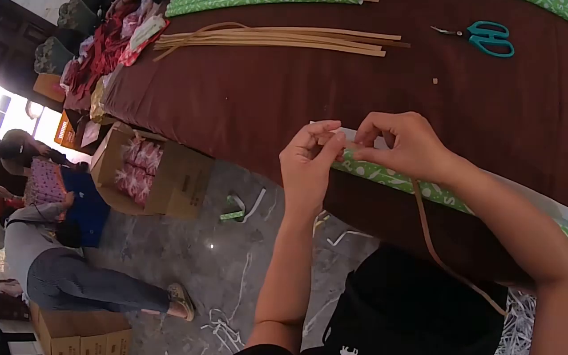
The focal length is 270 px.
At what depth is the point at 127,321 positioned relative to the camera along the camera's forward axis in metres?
1.608

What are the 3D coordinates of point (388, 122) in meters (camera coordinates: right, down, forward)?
(0.115, -0.061, 0.283)

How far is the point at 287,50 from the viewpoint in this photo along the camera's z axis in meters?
0.501

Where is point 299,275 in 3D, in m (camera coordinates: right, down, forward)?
(0.020, 0.133, 0.357)

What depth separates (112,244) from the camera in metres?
1.922

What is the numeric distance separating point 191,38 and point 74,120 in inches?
102.61

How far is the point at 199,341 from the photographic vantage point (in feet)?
4.323

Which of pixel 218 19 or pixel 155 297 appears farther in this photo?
pixel 155 297

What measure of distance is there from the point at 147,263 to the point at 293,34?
5.744 ft

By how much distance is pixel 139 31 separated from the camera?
0.790 meters

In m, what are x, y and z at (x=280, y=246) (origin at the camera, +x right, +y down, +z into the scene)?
(-0.005, 0.088, 0.344)

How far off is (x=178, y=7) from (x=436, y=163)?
0.909 meters

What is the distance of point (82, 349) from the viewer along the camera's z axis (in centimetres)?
122.6

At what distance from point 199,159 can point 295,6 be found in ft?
3.338

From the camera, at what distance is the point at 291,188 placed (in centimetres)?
33.0

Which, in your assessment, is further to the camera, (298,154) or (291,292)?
(291,292)

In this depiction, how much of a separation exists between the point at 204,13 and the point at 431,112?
0.700 meters

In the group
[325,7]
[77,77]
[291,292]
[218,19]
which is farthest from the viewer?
[77,77]

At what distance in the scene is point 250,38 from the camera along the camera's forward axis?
1.822ft

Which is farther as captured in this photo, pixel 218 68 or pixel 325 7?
pixel 218 68

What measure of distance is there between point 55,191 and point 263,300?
2265 mm

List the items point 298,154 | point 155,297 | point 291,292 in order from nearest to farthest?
point 298,154 < point 291,292 < point 155,297

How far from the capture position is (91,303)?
1.244 m
